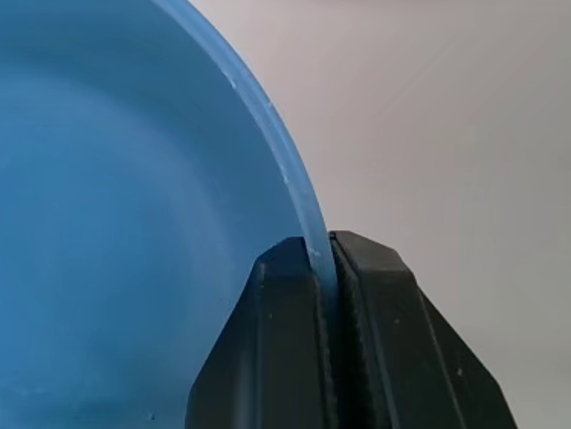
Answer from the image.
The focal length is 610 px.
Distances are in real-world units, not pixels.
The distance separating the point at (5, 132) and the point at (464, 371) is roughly 11 cm.
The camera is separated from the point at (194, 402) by 6 cm.
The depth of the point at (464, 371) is 7 cm.
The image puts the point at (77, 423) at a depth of 14 cm.
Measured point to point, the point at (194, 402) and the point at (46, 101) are 8 cm apart.
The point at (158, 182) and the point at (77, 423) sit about 6 cm from each other.
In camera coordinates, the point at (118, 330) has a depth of 13 cm.
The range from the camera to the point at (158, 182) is 12 cm.
